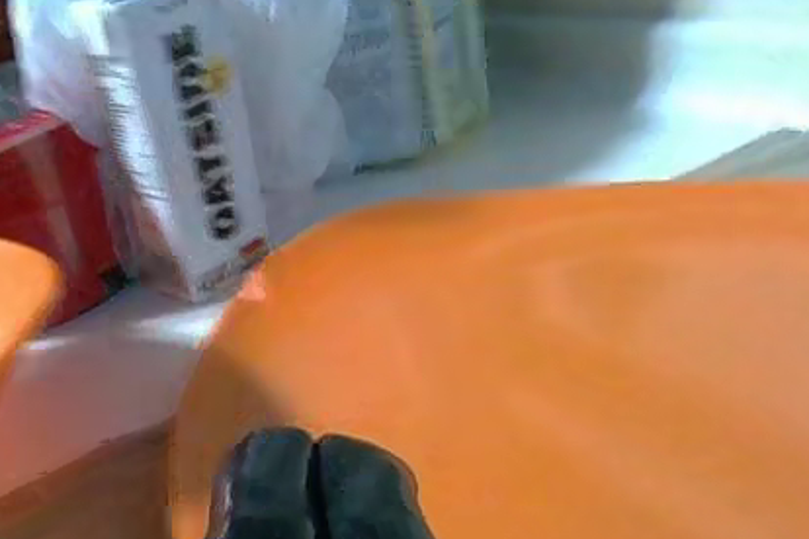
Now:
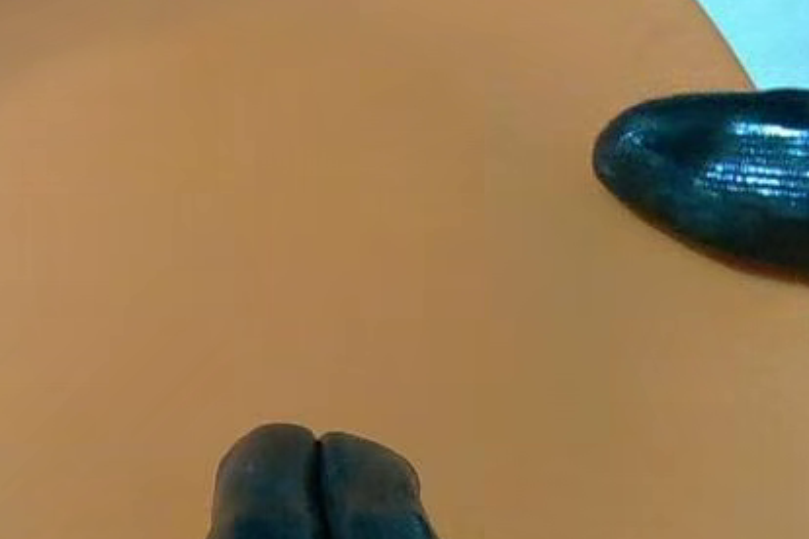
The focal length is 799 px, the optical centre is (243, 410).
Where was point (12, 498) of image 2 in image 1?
hidden
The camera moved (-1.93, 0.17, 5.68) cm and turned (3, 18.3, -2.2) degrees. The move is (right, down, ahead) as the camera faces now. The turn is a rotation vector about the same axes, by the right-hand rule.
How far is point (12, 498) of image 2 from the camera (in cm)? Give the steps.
Same point in image 1: hidden, so can't triangulate
Depth by eye ≈ 11.3 cm
